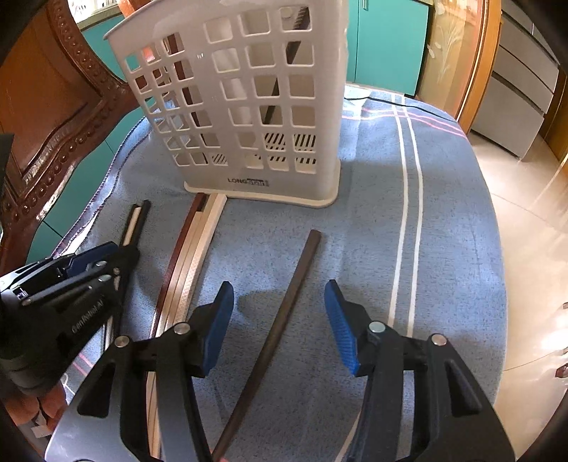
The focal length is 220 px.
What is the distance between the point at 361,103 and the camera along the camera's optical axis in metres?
0.214

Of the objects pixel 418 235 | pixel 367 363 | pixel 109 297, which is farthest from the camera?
pixel 418 235

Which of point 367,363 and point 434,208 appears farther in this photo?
point 434,208

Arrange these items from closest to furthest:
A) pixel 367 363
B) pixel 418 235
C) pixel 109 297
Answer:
pixel 367 363, pixel 109 297, pixel 418 235

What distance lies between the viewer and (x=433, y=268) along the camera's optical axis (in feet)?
0.381

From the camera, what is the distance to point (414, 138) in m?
0.173

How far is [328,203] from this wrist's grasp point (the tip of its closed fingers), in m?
0.068

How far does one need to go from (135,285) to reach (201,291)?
5.6 centimetres

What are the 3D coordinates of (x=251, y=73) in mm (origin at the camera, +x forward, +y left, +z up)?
(82, 14, 73)

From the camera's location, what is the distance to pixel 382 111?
20.1cm

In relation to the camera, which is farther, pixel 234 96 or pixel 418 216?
pixel 418 216

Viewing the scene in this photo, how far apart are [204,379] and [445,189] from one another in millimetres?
220

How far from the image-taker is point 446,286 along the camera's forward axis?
0.108 m

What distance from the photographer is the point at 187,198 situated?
169mm

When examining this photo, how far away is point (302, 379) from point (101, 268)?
5.59 inches

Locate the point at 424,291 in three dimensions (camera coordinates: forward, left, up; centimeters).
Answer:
(11.0, -8.9, -3.7)

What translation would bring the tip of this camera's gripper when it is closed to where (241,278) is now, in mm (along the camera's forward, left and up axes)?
(2, 25, 8)

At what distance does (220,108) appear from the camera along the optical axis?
0.338 ft

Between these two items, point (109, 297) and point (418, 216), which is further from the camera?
point (418, 216)

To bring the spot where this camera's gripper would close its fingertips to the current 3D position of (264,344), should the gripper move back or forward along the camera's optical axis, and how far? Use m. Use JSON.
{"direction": "back", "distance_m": 0.021}

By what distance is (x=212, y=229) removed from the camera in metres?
0.149

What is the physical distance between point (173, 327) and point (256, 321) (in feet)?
0.173

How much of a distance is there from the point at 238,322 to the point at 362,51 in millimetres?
1492

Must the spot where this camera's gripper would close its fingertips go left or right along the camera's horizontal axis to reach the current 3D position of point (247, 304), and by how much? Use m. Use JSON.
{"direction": "left", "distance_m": 0.020}

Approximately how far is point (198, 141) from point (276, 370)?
0.473 feet

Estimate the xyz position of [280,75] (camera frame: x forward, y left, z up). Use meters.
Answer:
(0.081, 0.000, 0.071)

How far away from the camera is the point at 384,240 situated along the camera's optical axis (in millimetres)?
133
